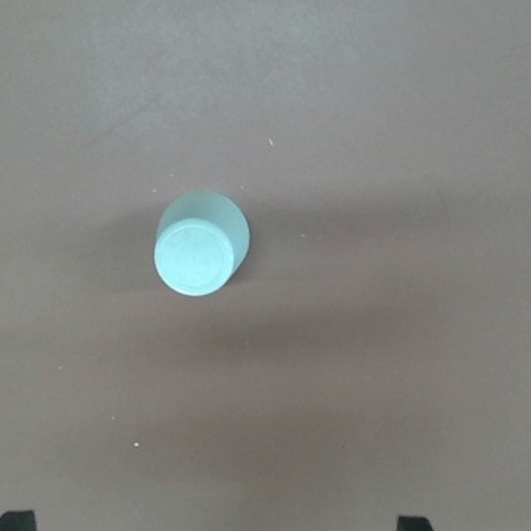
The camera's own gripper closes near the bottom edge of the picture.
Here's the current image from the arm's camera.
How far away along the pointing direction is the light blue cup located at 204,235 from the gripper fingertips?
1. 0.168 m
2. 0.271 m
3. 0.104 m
2. 0.271 m
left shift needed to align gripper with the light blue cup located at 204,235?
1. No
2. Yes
2. Yes
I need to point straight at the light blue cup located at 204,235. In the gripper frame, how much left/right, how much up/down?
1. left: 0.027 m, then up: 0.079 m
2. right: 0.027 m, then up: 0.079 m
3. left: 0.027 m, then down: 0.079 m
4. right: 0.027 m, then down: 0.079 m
1. left: 0.027 m, then up: 0.079 m
